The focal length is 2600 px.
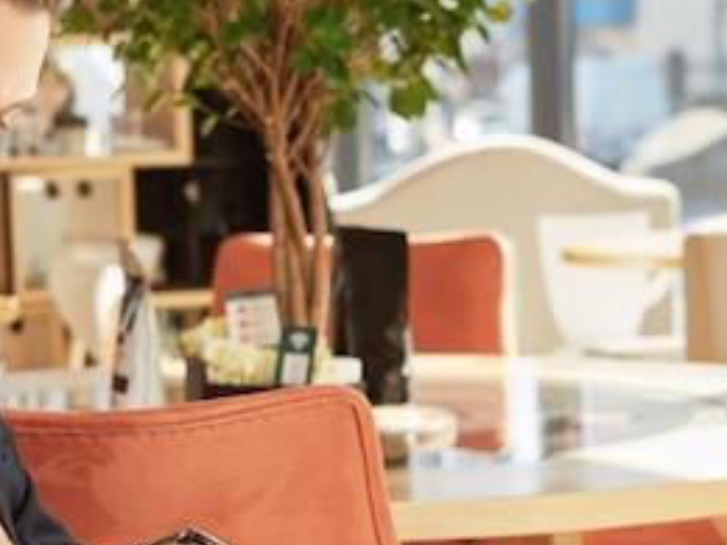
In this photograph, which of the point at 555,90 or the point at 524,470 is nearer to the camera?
the point at 524,470

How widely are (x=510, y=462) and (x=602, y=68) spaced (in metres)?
5.43

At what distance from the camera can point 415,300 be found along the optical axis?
5.21 m

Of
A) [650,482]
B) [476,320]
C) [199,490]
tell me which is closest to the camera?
[199,490]

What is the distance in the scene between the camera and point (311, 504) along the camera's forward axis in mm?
2683

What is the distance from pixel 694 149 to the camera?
27.6ft

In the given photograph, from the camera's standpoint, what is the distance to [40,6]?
188 centimetres

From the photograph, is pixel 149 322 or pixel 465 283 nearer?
pixel 149 322

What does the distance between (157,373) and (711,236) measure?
2.92m

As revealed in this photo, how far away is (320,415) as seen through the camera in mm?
2629

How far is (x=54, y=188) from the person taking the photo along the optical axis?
7.53m

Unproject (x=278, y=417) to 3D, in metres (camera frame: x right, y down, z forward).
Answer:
(-0.09, 0.15, 2.63)

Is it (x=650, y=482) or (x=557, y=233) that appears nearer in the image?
(x=650, y=482)

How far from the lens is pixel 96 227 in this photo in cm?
759

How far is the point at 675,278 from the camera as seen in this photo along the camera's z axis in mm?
7965

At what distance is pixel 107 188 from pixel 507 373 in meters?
3.41

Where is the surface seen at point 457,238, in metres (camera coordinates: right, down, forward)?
(0.19, -0.07, 5.23)

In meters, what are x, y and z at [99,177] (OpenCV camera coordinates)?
(-0.77, -0.28, 7.54)

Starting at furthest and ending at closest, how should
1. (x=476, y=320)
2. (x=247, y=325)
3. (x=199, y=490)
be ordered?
(x=476, y=320)
(x=247, y=325)
(x=199, y=490)

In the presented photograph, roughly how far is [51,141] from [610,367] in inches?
133

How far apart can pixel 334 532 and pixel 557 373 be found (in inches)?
66.3

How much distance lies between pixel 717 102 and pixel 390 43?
4.70m

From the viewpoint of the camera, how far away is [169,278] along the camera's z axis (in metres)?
7.74
